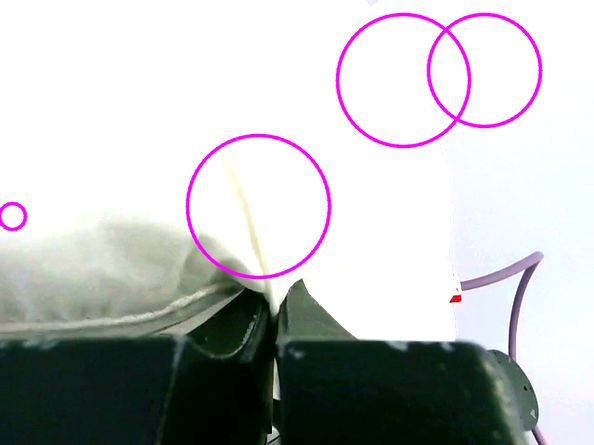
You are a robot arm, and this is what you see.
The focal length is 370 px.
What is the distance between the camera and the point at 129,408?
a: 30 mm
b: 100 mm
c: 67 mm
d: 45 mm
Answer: a
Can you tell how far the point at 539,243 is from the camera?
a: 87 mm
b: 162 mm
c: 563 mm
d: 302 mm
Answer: c
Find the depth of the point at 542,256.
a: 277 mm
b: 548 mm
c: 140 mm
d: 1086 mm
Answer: b
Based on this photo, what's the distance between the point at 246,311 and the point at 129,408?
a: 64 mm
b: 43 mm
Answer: a
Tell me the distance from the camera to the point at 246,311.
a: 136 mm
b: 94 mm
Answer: b
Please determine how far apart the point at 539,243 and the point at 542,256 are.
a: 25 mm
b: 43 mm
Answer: a
